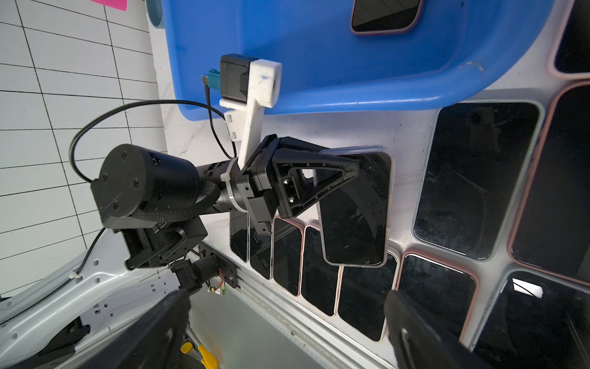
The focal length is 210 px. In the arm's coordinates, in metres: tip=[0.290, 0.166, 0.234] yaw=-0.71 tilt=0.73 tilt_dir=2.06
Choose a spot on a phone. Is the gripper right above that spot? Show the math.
Phone: pixel (354, 217)
Where the gripper would land: (402, 198)
Gap right in the picture ≈ -0.041 m
Gap up in the picture ≈ -0.021 m
Picture right, in the arm's axes = (cos(yaw), sin(yaw)) = (cos(-0.71), sin(-0.71)) = (0.758, -0.652)
Picture up, in the arm's axes = (-sin(yaw), cos(yaw)) = (0.652, 0.758)
Move = gap right · picture right + gap up · picture up = -0.041 · (0.758, -0.652) + (-0.021) · (0.652, 0.758) = (-0.045, 0.011) m
New position = tip + move = (0.290, 0.166) + (-0.045, 0.011) = (0.245, 0.177) m
Length of the move = √((-0.045)² + 0.011²) = 0.046 m
Lined up (within 0.02 m)? 0.046 ≥ 0.02, so no
